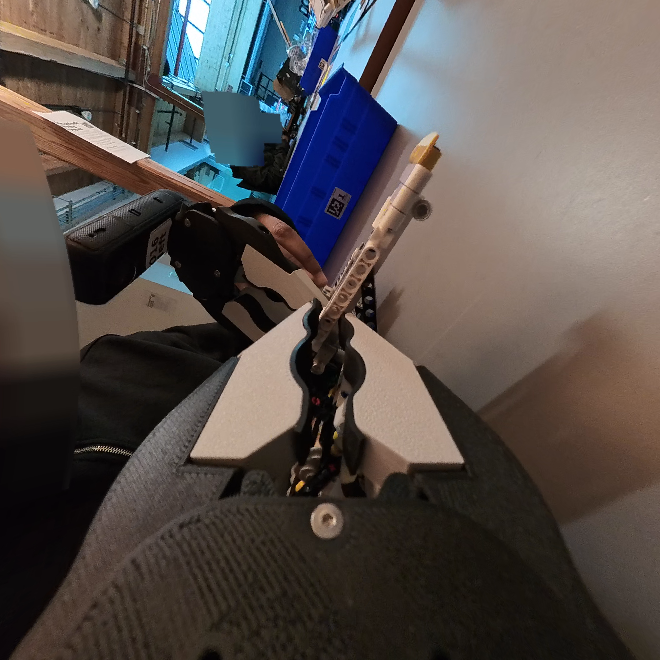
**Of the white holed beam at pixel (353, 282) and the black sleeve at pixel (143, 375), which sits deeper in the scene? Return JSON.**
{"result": "black sleeve"}

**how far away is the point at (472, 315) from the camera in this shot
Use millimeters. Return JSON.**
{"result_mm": 182}

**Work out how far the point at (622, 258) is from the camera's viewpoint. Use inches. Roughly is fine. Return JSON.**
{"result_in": 5}

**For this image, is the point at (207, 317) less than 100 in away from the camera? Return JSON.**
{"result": false}

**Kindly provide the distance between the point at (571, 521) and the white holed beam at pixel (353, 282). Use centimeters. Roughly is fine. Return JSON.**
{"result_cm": 13}

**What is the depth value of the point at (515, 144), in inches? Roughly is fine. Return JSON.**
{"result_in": 8}

